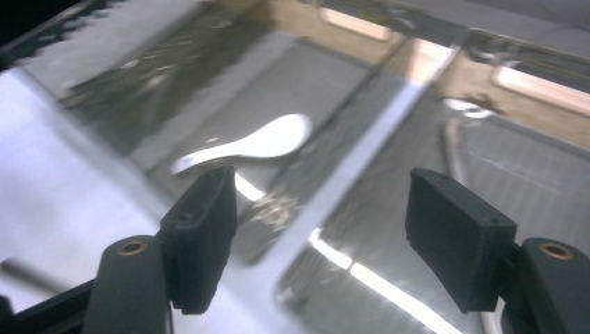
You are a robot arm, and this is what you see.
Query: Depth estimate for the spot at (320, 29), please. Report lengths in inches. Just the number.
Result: 14.1
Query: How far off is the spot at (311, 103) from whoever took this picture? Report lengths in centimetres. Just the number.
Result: 32.2
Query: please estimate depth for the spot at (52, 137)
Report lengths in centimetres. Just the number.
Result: 34.1
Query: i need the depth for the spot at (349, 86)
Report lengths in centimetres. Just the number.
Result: 32.9
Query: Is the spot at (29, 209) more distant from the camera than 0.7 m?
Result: no
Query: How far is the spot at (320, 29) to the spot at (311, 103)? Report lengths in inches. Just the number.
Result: 4.0
